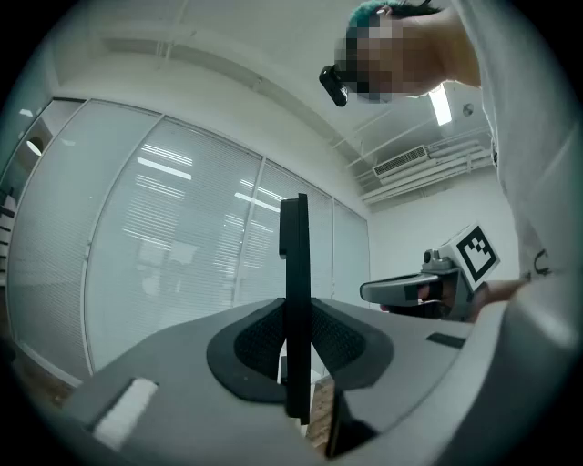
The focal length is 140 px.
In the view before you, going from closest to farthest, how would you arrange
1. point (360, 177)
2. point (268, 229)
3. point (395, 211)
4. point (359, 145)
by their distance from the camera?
1. point (268, 229)
2. point (359, 145)
3. point (395, 211)
4. point (360, 177)

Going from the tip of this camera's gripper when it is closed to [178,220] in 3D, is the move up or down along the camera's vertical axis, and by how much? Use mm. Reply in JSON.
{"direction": "up", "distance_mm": 135}

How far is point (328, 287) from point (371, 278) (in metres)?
1.169

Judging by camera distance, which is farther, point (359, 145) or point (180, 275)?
point (359, 145)

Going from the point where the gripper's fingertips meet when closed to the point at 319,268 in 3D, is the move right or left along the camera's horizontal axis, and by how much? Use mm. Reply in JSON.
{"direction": "right", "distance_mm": 281}

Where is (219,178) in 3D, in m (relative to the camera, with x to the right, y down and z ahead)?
(-0.602, -0.446, 1.018)

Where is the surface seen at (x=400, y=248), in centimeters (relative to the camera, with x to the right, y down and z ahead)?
(182.3, 27.8, 197.9)

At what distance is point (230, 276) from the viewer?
940mm

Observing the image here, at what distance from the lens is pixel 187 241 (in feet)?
2.614

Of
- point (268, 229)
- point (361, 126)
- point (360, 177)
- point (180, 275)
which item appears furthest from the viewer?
point (360, 177)

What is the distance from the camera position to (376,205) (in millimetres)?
2614

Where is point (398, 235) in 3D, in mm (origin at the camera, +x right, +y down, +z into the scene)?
(1868, 47, 2082)

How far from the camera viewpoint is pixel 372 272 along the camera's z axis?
7.089ft

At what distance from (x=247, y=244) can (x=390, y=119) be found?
101.91 inches

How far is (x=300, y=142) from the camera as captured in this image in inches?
67.83

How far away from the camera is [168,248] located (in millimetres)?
709

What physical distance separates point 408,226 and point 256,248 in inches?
98.82

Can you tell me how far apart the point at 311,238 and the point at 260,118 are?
1.574 m

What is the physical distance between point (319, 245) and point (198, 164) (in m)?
1.413

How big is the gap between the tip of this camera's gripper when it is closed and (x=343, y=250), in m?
1.826

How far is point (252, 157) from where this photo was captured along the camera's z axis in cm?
124.9

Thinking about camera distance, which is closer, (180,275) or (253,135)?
(180,275)

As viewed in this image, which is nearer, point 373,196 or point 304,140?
point 304,140

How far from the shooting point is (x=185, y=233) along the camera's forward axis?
2.614ft

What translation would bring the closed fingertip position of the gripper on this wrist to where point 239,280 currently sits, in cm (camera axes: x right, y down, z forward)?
(-39.6, 29.6, 81.7)

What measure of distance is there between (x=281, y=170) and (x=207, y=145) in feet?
2.590

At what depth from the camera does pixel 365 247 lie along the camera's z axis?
2229 millimetres
